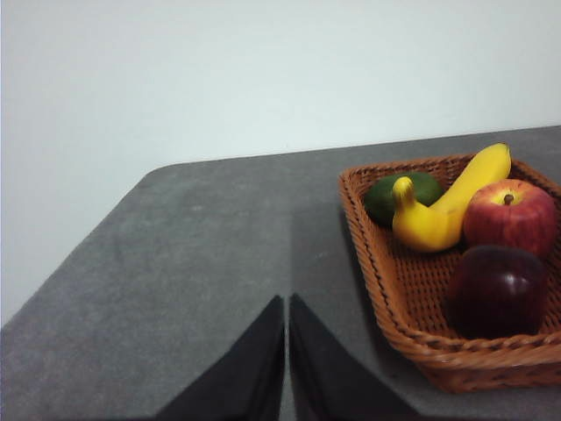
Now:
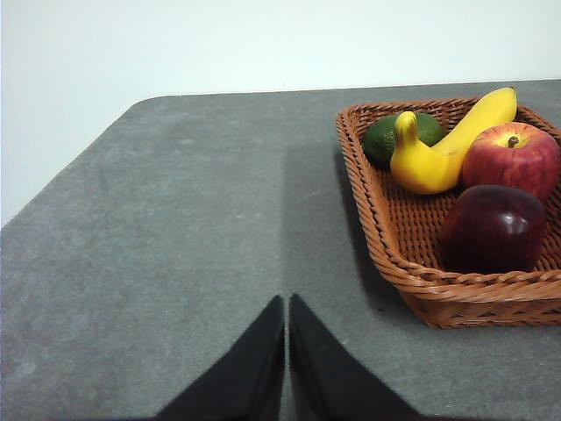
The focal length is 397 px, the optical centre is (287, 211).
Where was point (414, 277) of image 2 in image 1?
[421, 346]
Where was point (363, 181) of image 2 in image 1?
[366, 245]
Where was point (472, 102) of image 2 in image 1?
[468, 158]
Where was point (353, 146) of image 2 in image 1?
[356, 209]
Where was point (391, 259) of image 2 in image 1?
[398, 327]
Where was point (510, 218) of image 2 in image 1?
[511, 279]
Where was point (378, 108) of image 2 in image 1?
[377, 169]
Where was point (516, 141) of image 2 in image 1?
[512, 199]
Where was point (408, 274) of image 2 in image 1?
[415, 343]
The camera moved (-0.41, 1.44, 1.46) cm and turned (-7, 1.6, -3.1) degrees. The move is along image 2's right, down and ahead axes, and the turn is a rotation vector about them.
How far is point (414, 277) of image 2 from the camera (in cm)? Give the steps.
Match in image 1: (421, 346)
Lens distortion: small
With the camera's turn undone = (421, 346) rotated by (7, -1.6, 3.1) degrees = (399, 299)
Disparity in y = 299 - 277 = 22 px
Pixels from centre = 299 - 211 = 88 px
Depth = (focal length × move down - pixels from centre × move ahead) / disparity = (397 × 1.44 - 88 × 1.46) / 22 = (571.68 - 128.48) / 22 = 443.2 / 22 = 20.1 cm
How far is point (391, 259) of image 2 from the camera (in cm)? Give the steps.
Match in image 1: (398, 327)
Lens distortion: small
With the camera's turn undone = (398, 327) rotated by (7, -1.6, 3.1) degrees = (378, 281)
Disparity in y = 281 - 259 = 22 px
Pixels from centre = 281 - 211 = 70 px
Depth = (focal length × move down - pixels from centre × move ahead) / disparity = (397 × 1.44 - 70 × 1.46) / 22 = (571.68 - 102.2) / 22 = 469.48 / 22 = 21.3 cm
